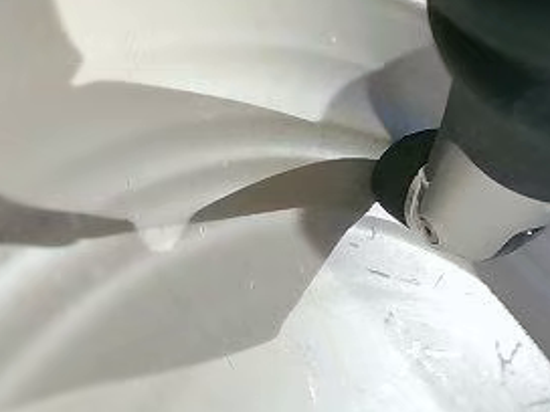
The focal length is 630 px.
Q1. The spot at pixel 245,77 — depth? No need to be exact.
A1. 4 in

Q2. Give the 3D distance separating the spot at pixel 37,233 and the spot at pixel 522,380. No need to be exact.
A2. 4 in

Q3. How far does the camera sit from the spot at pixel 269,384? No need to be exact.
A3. 4 in

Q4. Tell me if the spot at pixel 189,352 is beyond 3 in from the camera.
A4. Yes

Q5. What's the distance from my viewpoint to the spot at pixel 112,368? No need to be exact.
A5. 4 in

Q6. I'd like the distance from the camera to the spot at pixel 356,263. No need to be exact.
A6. 5 in

